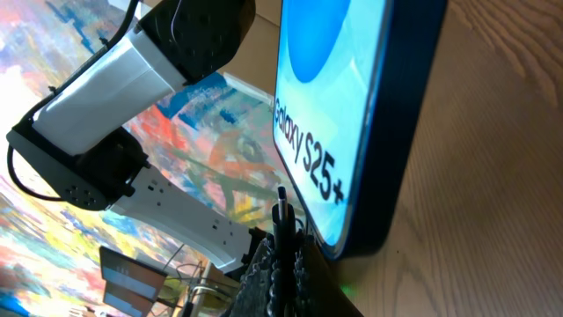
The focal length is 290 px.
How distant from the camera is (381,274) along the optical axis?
0.387 metres

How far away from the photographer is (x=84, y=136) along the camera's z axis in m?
0.287

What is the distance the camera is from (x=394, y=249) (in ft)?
1.257

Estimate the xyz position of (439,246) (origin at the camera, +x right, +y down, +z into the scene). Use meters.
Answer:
(0.181, 0.100, 0.320)

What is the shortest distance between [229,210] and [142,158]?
1027 millimetres

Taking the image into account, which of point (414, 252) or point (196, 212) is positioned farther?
point (196, 212)

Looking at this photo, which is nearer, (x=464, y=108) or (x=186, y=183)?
(x=464, y=108)

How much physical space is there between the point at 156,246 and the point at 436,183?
1771 millimetres

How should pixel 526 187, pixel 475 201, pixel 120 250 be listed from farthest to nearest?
pixel 120 250, pixel 475 201, pixel 526 187

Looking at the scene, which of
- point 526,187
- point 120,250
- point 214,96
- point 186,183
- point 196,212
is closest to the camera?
point 526,187

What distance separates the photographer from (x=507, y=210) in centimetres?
26.7

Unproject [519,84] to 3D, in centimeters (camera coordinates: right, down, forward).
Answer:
(26.7, -8.1, 31.3)

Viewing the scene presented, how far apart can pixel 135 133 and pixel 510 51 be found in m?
1.125

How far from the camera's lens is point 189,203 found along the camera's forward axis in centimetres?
40.3

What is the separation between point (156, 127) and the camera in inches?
42.03

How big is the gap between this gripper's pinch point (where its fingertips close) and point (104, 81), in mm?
225

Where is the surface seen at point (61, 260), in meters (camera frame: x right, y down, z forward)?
(-1.618, 0.766, 2.101)

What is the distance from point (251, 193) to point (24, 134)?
101.7cm

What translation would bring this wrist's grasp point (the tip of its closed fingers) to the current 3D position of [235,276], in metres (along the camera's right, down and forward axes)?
(-0.065, 0.144, 0.331)

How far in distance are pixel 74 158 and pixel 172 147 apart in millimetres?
846

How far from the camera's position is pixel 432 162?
38.4 centimetres

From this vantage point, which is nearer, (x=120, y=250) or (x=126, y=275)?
(x=126, y=275)

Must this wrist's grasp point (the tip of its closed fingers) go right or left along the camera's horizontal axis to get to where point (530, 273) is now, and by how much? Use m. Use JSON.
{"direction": "right", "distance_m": 0.205}

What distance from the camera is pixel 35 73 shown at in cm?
96.5

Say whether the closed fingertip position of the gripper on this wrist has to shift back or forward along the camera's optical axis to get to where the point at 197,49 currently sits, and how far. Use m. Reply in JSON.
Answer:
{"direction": "forward", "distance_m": 0.103}

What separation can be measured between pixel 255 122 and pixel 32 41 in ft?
2.456

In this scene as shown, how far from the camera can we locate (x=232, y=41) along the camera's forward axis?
20.0 cm
